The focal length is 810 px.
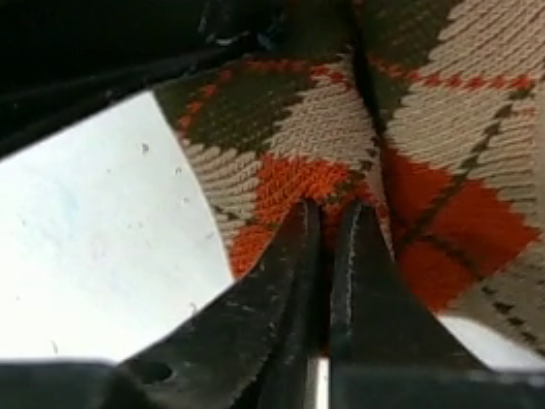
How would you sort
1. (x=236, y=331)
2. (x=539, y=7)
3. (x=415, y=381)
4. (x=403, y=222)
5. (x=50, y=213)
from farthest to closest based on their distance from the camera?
(x=50, y=213), (x=403, y=222), (x=539, y=7), (x=236, y=331), (x=415, y=381)

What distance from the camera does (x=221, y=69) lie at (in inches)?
5.64

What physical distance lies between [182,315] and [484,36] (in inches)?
4.69

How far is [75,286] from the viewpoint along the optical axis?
9.50 inches

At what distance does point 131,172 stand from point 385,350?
0.460ft

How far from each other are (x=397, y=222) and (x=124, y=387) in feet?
0.36

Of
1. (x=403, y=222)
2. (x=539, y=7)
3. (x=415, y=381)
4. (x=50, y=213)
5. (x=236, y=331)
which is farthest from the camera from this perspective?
(x=50, y=213)

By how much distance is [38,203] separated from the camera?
0.794 feet

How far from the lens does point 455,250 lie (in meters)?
0.14

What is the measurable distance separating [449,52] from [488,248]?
3.4 centimetres

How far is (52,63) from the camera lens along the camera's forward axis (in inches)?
4.98

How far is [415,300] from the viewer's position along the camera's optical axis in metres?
0.10

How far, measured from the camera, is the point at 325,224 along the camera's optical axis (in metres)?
0.14

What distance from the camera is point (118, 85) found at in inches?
5.19

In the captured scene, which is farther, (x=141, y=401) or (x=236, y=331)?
(x=236, y=331)

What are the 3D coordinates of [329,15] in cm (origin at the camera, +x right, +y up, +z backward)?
(1.0, 3.3, -14.0)

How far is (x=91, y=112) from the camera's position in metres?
0.13

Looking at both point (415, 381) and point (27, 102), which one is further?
point (27, 102)

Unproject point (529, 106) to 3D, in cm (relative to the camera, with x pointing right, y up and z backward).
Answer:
(4.1, 1.5, -12.4)

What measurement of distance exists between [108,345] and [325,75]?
129 millimetres

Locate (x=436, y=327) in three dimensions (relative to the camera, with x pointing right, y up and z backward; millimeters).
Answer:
(18, -13, -89)

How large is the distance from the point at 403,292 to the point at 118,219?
13.3 centimetres

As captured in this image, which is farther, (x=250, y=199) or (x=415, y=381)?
(x=250, y=199)
